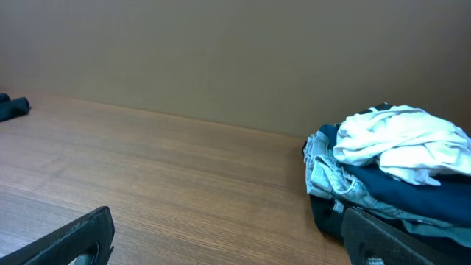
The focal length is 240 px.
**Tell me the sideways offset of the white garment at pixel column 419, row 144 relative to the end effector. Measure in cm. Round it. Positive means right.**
26

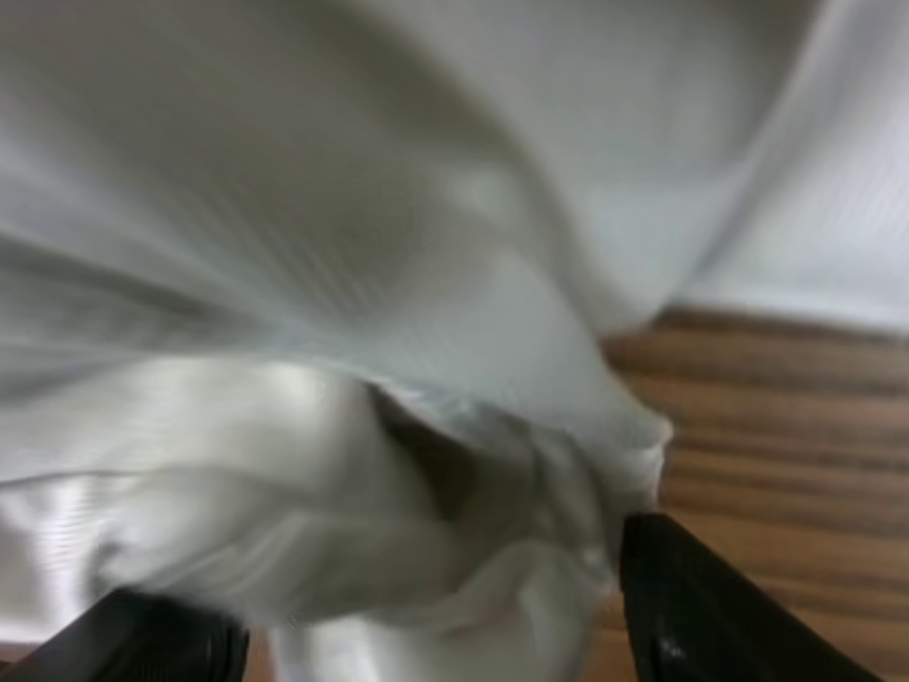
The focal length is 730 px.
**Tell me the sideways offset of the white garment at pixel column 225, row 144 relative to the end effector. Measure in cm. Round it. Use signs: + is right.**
-3

